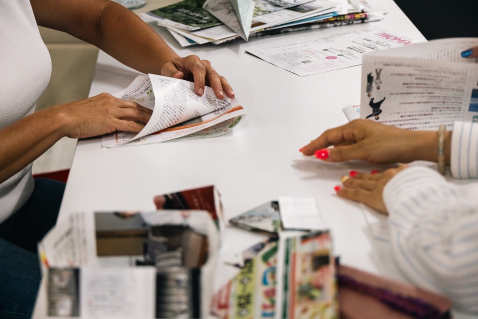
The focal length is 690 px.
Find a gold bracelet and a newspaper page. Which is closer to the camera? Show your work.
Gold bracelet: at (440, 149), depth ≈ 81.5 cm
Newspaper page: at (330, 51), depth ≈ 116.9 cm
Depths: 81.5 < 116.9
Closer: gold bracelet
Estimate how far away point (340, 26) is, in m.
1.28
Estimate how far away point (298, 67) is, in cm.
111.5
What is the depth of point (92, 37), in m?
1.19
